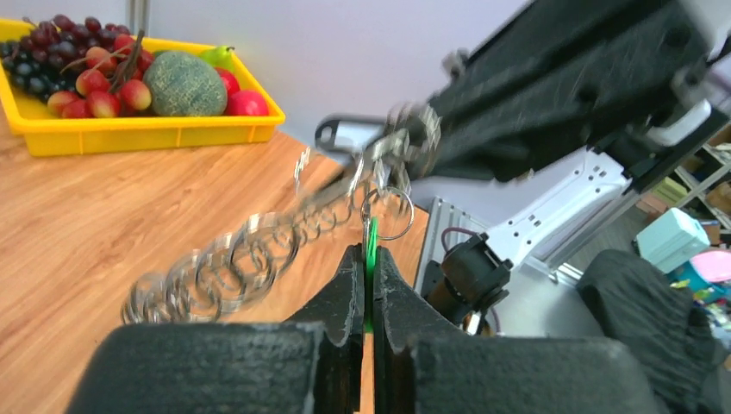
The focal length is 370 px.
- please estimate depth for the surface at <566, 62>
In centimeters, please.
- 14.0 cm.
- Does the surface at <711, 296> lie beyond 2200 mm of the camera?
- Yes.
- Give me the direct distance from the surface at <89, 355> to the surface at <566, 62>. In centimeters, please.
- 44.2 cm.
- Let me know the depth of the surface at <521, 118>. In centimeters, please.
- 13.9 cm.
